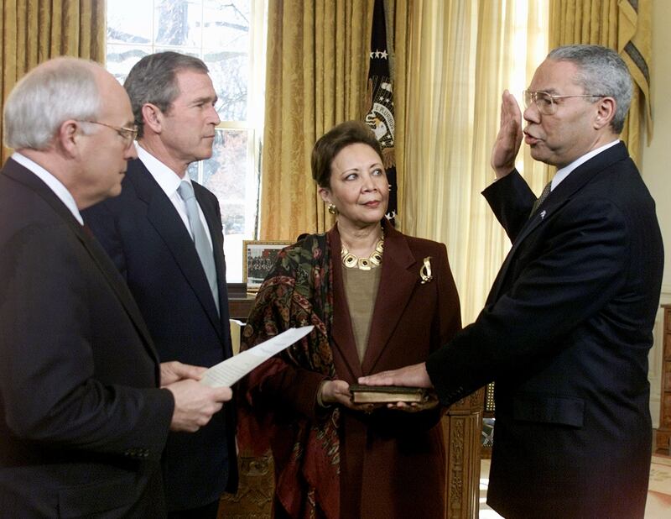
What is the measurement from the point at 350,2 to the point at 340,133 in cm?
406

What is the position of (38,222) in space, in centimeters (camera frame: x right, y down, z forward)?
(-53, -7, 147)

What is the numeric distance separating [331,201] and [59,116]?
1.21m

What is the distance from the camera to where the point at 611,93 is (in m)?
2.15

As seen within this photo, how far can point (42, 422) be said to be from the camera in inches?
56.1

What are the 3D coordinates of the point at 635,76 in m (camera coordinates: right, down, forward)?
(2.20, -1.35, 6.02)

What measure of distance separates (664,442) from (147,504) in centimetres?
482

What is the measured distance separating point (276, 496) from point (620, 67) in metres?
1.57

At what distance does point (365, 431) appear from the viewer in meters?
2.42

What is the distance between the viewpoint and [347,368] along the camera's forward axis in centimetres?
243

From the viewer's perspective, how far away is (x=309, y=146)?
6.34 m

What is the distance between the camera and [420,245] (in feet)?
8.42

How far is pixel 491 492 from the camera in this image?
220 cm

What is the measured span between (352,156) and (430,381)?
2.55ft

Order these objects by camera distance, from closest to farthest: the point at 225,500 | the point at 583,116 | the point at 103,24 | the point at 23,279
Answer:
the point at 23,279 → the point at 583,116 → the point at 225,500 → the point at 103,24

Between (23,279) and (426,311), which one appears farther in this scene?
(426,311)

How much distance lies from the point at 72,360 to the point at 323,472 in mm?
1117

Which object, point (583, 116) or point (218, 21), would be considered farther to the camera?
point (218, 21)

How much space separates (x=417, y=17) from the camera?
6.41 meters

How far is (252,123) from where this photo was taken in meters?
6.68

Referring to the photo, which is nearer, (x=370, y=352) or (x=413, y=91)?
(x=370, y=352)

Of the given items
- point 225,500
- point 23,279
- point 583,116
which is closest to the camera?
point 23,279

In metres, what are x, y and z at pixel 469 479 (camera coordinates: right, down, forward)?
(0.56, 0.92, 3.42)
